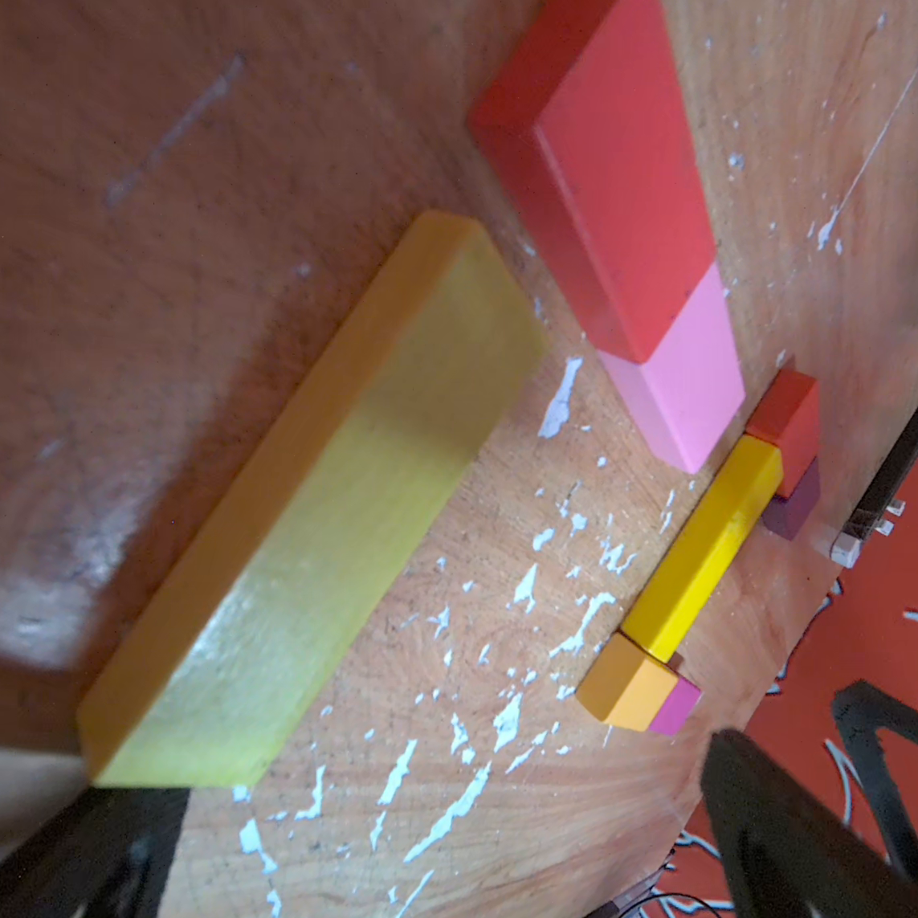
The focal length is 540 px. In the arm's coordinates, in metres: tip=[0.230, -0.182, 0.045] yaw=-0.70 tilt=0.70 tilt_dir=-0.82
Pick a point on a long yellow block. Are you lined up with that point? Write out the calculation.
Long yellow block: at (316, 517)
Spot straight below the gripper: (348, 648)
Offset right in the image ≈ -0.010 m
Offset up in the image ≈ 0.044 m
Image right, in the arm's axes = (cos(yaw), sin(yaw)) = (cos(-0.70), sin(-0.70)) = (0.765, -0.644)
Image up, in the arm's axes = (-sin(yaw), cos(yaw)) = (0.644, 0.765)
Move = offset right × image right + offset up × image up = -0.010 × (0.765, -0.644) + 0.044 × (0.644, 0.765) = (0.021, 0.040) m
New position = tip + move = (0.230, -0.182) + (0.021, 0.040) = (0.251, -0.142) m
Length of the move = √(0.021² + 0.040²) = 0.045 m
Lined up (within 0.02 m)? 0.045 ≥ 0.02, so no
